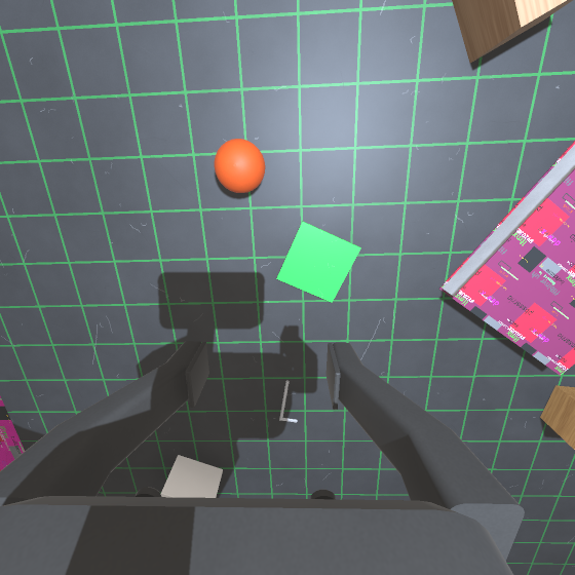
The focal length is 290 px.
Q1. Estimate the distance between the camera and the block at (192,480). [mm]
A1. around 340 millimeters

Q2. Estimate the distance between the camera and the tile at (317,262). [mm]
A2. around 268 millimeters

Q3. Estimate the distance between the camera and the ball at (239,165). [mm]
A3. around 210 millimeters

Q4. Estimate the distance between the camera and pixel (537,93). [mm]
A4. around 222 millimeters

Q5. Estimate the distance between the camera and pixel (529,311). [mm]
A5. around 255 millimeters

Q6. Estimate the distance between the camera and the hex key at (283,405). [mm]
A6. around 326 millimeters

